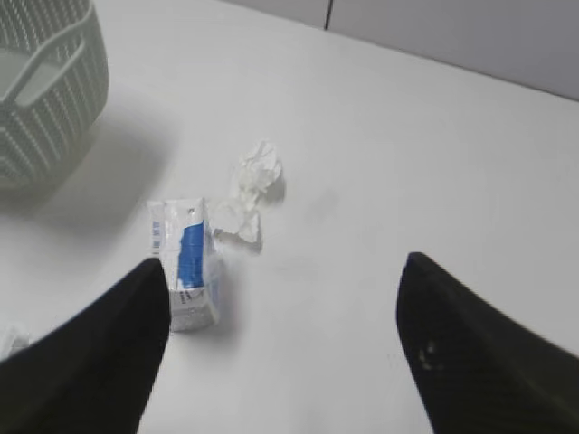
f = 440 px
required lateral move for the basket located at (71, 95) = Left
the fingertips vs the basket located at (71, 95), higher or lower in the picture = Lower
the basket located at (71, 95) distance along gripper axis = 20.8 centimeters
